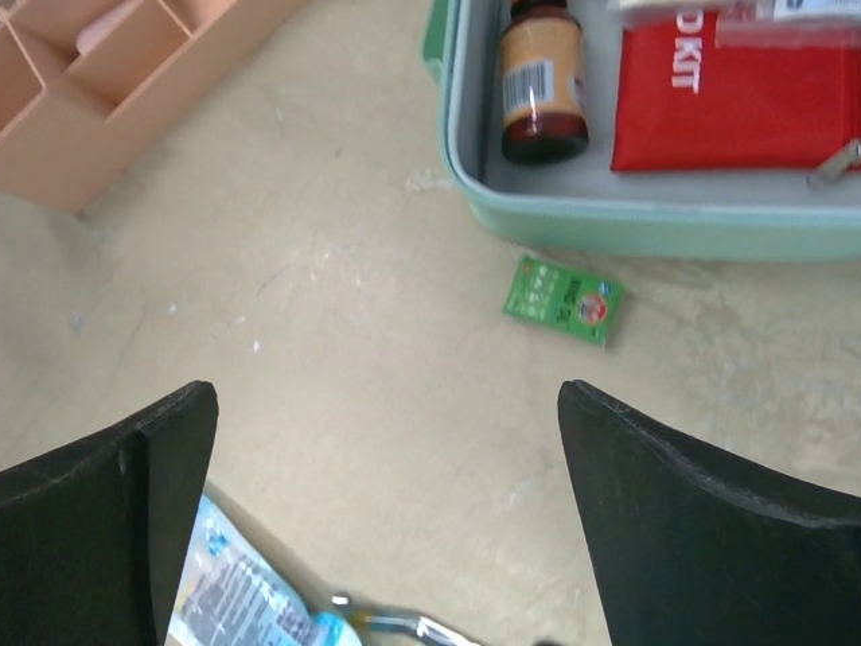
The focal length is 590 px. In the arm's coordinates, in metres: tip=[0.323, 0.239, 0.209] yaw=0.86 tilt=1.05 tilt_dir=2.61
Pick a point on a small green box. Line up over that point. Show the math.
Small green box: at (565, 299)
Going straight down, the gripper lands at: (497, 400)
Offset right in the image ≈ 0.039 m
Offset up in the image ≈ 0.052 m
Image right, in the arm's axes = (cos(yaw), sin(yaw)) = (cos(0.86), sin(0.86)) = (0.652, 0.758)
Image up, in the arm's axes = (-sin(yaw), cos(yaw)) = (-0.758, 0.652)
Move = offset right · image right + offset up · image up = 0.039 · (0.652, 0.758) + 0.052 · (-0.758, 0.652) = (-0.014, 0.063) m
New position = tip + move = (0.323, 0.239) + (-0.014, 0.063) = (0.309, 0.302) m
Distance to move = √((-0.014)² + 0.063²) = 0.065 m
Lined up before the move (within 0.02 m)? 0.065 ≥ 0.02, so no
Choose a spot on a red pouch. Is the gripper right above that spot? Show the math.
Red pouch: at (724, 106)
Going straight down, the gripper lands at: (497, 400)
Offset right in the image ≈ 0.120 m
Offset up in the image ≈ 0.141 m
Image right, in the arm's axes = (cos(yaw), sin(yaw)) = (cos(0.86), sin(0.86)) = (0.652, 0.758)
Image up, in the arm's axes = (-sin(yaw), cos(yaw)) = (-0.758, 0.652)
Move = offset right · image right + offset up · image up = 0.120 · (0.652, 0.758) + 0.141 · (-0.758, 0.652) = (-0.029, 0.183) m
New position = tip + move = (0.323, 0.239) + (-0.029, 0.183) = (0.294, 0.422) m
Distance to move = √((-0.029)² + 0.183²) = 0.185 m
Lined up (within 0.02 m)? 0.185 ≥ 0.02, so no
